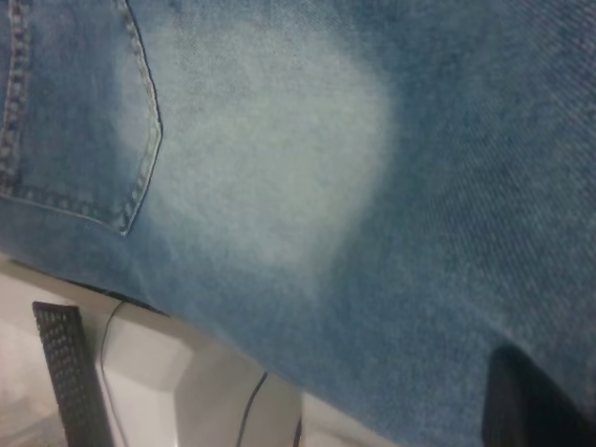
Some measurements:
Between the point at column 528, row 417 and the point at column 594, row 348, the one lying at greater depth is the point at column 594, row 348.
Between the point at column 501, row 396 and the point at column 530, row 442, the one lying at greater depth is the point at column 501, row 396.
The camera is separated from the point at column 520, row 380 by eleven centimetres.
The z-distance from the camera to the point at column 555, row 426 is nine centimetres.
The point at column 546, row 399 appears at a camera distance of ten centimetres.
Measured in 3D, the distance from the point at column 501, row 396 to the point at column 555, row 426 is two centimetres.
